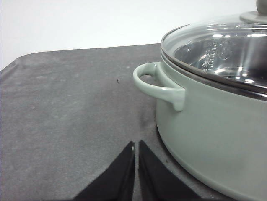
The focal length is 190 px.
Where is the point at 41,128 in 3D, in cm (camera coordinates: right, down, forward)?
(-16.4, 4.9, 34.6)

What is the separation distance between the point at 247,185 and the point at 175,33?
0.204 m

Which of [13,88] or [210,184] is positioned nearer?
[210,184]

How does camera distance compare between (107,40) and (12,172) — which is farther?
(107,40)

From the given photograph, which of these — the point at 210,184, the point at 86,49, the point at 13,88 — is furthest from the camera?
the point at 86,49

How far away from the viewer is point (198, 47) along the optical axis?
0.304 m

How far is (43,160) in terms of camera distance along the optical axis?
282 mm

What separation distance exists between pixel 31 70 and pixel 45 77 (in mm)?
85

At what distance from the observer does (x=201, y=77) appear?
158mm

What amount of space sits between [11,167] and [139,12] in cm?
59.1

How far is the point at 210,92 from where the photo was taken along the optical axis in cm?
15.5

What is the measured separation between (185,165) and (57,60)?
56.5 cm

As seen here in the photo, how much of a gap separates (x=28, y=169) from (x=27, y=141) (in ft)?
0.211

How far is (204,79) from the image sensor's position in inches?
6.14

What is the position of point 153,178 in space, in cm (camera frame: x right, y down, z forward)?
(0.8, 3.3, 8.1)

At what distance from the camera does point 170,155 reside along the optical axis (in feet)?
0.888

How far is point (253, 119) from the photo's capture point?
0.140m

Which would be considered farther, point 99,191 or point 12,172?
point 12,172

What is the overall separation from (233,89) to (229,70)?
0.727ft

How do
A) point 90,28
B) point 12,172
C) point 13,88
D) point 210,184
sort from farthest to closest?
point 90,28 → point 13,88 → point 12,172 → point 210,184

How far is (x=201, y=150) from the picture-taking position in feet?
0.620

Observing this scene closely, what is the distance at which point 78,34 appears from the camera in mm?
688

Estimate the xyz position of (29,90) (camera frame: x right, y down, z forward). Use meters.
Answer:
(-0.253, -0.025, 0.473)
